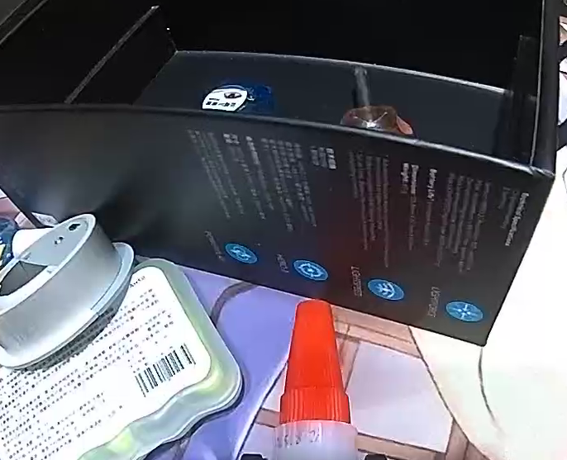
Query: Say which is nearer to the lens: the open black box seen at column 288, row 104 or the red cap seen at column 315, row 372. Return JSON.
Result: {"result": "red cap"}
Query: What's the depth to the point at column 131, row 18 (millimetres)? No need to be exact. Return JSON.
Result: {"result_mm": 215}
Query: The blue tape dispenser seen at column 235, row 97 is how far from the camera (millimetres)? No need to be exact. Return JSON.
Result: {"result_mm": 182}
